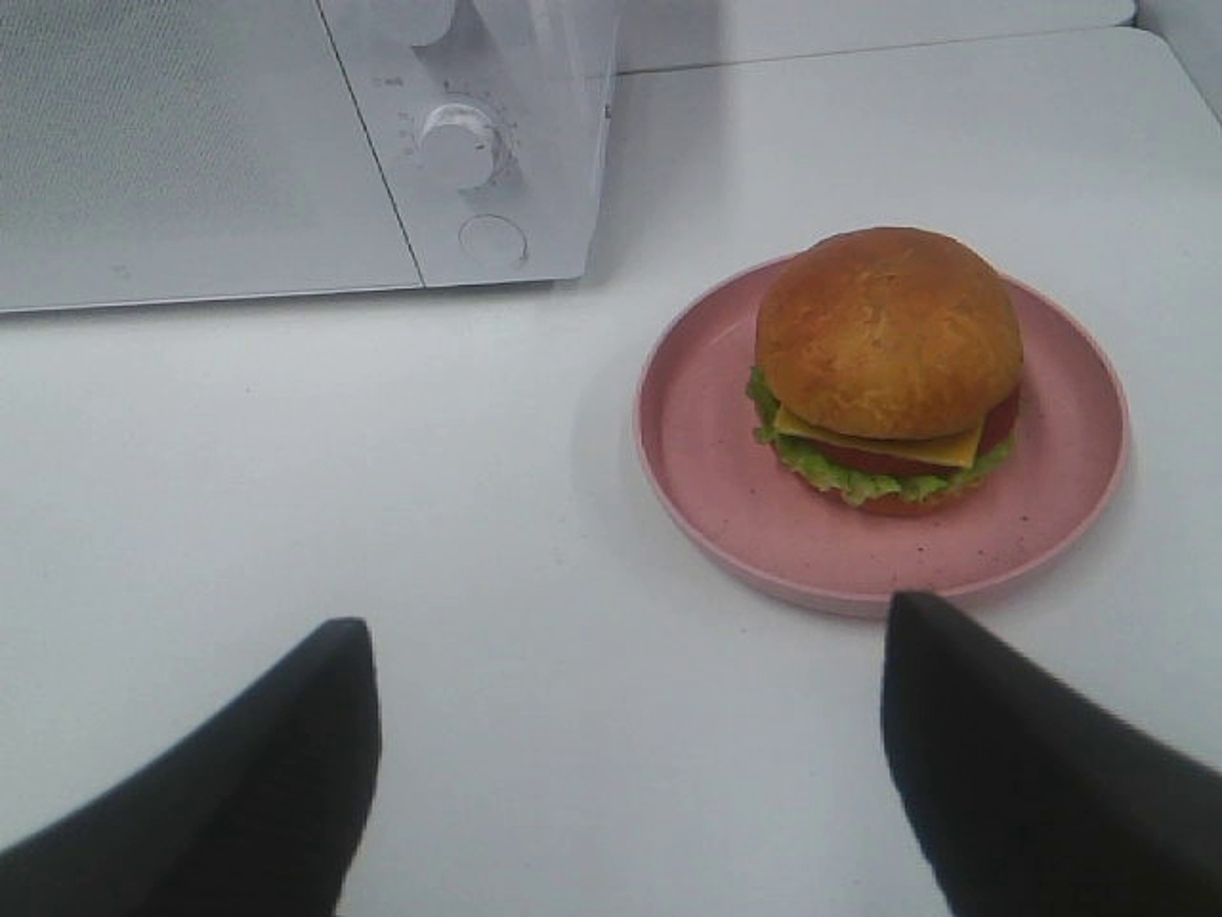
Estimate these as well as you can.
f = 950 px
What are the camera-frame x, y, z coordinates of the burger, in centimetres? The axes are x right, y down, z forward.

(10.4, -3.0, 36.0)

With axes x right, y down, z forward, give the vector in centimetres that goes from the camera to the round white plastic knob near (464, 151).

(-6.9, -12.7, 44.6)

